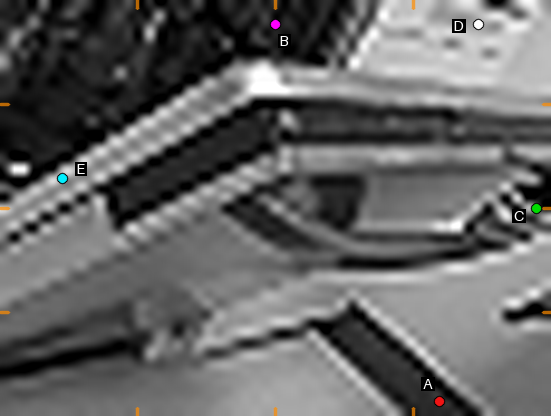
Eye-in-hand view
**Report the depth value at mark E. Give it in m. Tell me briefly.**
0.70 m or so.

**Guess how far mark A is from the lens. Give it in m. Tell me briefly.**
It's roughly 1.72 m from the lens.

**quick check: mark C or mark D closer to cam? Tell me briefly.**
Going with mark C.

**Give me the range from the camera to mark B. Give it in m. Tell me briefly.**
That's 1.18 m.

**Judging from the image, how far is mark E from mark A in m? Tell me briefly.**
approx 1.20 m

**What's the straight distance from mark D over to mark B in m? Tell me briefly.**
Roughly 0.39 m in a straight line.

